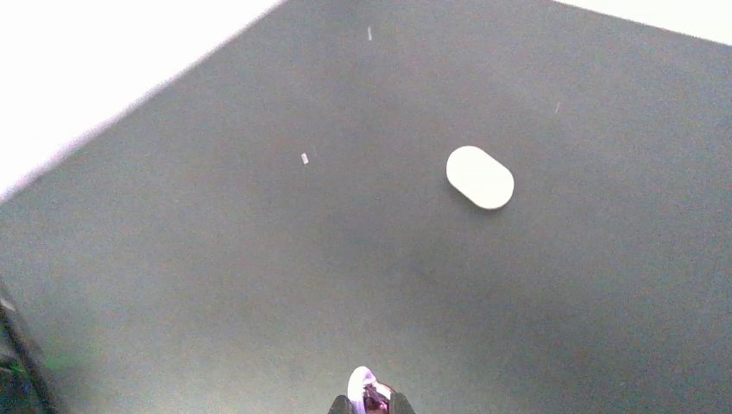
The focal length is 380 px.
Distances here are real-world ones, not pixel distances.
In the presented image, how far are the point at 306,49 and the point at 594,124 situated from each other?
0.383 meters

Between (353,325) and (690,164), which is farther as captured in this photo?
(690,164)

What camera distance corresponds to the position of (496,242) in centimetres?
33.6

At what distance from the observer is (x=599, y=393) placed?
26.3 cm

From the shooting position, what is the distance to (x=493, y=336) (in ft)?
0.967

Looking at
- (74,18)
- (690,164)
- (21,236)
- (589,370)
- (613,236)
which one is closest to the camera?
(589,370)

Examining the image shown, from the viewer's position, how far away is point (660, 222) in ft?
1.054

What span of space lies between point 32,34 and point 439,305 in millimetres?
567

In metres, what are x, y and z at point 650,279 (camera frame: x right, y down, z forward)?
(0.233, 0.058, 0.298)

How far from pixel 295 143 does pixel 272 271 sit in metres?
0.160

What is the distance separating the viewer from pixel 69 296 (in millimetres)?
375

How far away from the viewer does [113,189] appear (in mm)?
447

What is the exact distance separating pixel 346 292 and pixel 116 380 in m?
0.213

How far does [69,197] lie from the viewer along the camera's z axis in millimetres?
451

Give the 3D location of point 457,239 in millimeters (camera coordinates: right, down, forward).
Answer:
(88, 28, 343)

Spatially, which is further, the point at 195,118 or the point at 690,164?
the point at 195,118

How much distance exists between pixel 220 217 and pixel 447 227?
0.236 m

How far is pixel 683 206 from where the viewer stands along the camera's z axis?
32.7cm

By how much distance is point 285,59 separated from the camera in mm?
533

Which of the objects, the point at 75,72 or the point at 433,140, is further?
the point at 75,72

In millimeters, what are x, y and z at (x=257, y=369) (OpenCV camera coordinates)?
(-86, 134, 309)

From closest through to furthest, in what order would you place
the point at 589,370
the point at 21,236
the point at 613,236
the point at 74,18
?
1. the point at 589,370
2. the point at 613,236
3. the point at 21,236
4. the point at 74,18

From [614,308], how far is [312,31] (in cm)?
51.5
